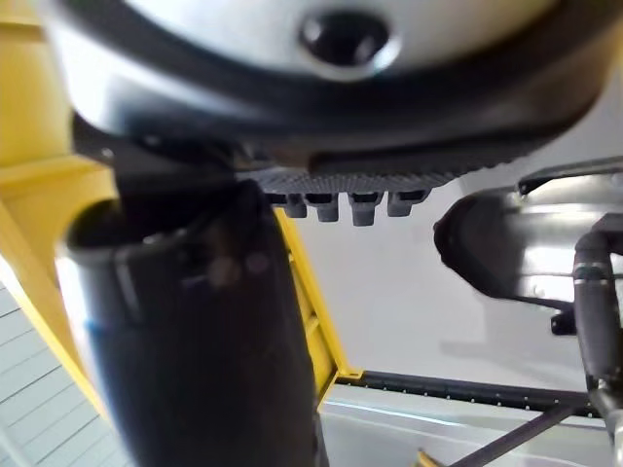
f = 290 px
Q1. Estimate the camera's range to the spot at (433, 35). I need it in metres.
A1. 0.045

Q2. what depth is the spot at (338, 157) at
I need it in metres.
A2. 0.060

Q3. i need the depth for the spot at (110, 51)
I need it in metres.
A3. 0.044

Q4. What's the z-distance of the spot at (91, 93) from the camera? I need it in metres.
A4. 0.048

